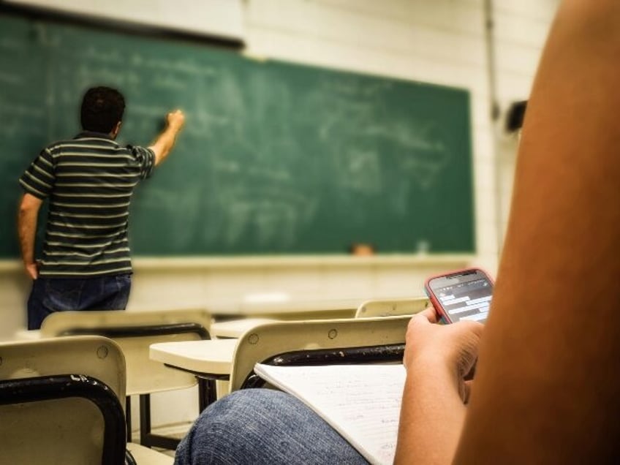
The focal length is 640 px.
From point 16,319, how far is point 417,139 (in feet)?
9.31

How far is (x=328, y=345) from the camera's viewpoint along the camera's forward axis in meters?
1.44

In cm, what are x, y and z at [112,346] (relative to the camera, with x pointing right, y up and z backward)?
(-37, -22, -122)

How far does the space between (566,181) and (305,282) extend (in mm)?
3787

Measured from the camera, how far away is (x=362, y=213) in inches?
170

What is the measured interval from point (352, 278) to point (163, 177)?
1428 millimetres

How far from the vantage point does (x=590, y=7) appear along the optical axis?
12.8 inches

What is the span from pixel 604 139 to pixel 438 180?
174 inches

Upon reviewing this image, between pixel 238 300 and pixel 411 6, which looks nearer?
pixel 238 300

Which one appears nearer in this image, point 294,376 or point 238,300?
point 294,376

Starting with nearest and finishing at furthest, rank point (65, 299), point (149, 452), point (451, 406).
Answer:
point (451, 406), point (149, 452), point (65, 299)

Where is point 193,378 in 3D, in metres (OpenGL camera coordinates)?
(-0.42, -0.52, -2.31)

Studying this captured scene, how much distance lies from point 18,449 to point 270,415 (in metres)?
0.75

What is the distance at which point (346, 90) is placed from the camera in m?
4.28

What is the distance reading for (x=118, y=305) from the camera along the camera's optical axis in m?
3.16

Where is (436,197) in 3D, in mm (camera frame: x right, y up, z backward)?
(911, 250, -4633)

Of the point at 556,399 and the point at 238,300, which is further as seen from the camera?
the point at 238,300

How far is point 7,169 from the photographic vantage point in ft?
10.4

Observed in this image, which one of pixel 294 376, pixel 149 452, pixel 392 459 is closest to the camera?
pixel 392 459

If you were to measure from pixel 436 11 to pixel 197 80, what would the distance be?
2057 mm

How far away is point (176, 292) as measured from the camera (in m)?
3.62

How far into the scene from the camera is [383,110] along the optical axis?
4.43m

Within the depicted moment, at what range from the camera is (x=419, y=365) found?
1.82 ft
